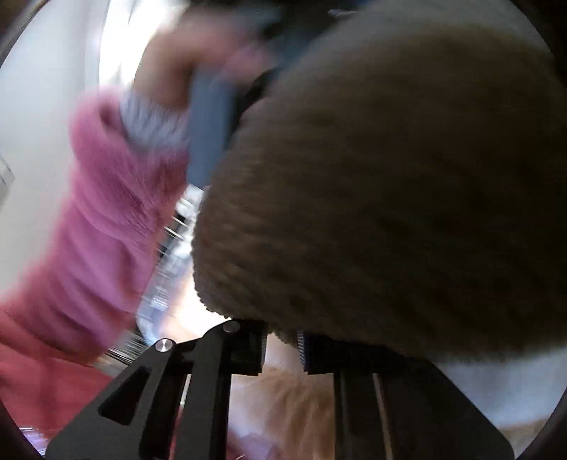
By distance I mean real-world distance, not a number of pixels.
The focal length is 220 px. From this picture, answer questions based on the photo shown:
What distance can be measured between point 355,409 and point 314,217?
0.191 feet

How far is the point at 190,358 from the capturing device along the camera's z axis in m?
0.07

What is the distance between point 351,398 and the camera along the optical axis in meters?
0.05

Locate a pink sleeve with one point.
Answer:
[106, 212]

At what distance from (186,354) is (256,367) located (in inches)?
1.06

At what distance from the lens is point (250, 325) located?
0.272 feet

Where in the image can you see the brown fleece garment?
[389,184]

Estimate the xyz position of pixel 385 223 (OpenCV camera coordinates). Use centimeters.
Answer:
(2.6, -0.2, 5.1)

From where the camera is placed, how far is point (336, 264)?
0.06 m

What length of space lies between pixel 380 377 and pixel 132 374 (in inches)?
3.35

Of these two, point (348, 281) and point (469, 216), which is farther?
point (348, 281)

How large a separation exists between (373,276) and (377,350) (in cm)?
3.3

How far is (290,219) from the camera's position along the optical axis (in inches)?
2.59

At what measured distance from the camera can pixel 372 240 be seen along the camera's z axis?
0.05 m

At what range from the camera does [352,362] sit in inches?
2.41

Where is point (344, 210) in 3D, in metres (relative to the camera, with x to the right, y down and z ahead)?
(0.017, -0.005, 0.057)

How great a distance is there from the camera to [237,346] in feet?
0.25
